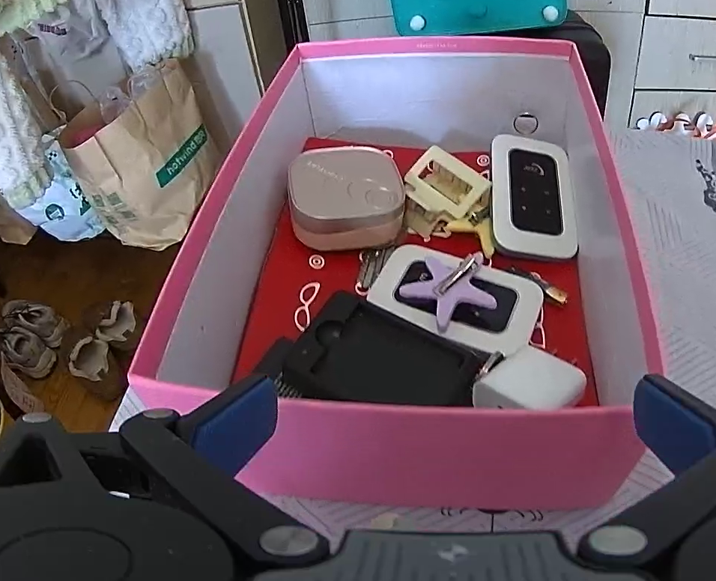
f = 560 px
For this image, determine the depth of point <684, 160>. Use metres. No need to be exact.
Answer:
Approximately 0.41 metres.
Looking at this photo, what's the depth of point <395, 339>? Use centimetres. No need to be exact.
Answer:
Roughly 30 centimetres.
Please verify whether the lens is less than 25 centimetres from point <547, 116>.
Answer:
No
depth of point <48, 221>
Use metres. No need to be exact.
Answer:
Roughly 1.18 metres.
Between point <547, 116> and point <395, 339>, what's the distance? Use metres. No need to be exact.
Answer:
Somewhere around 0.22 metres.
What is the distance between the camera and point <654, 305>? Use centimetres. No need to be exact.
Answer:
Approximately 20 centimetres.
